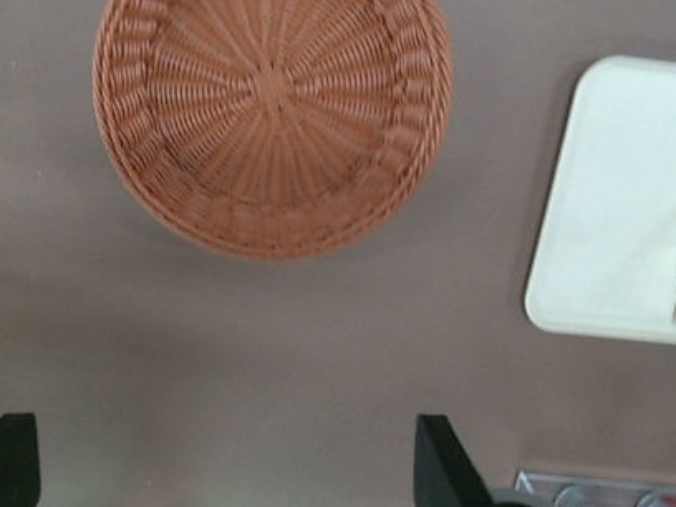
Report the horizontal and vertical correction that brings the gripper in line with the basket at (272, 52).
a. right: 0.8 cm and down: 12.9 cm
b. right: 0.8 cm and up: 12.9 cm
b
How far in front of the tool tip does the basket sit along the tool axis, ignoring sideways offset?
a. 88.8 cm
b. 42.2 cm
b
